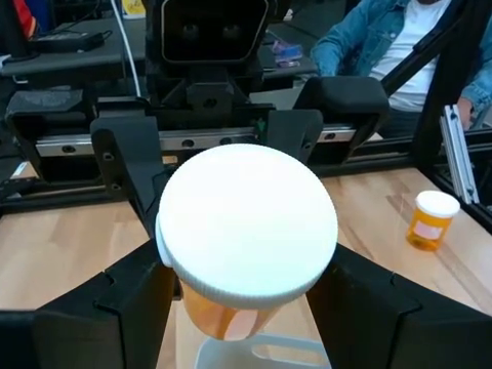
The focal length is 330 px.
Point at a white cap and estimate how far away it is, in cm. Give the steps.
Pixel: (246, 216)
Edge pixels: (166, 186), (326, 266)
Apparent size = √((326 - 166)² + (266 - 186)²) = 179 px
Real size ≈ 4.3 cm
Distance from the camera = focal length × real size / apparent size = 330 × 4.3 / 179 = 7.9 cm
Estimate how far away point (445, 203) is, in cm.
37.9
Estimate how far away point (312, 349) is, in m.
0.25
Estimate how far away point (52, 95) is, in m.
0.15
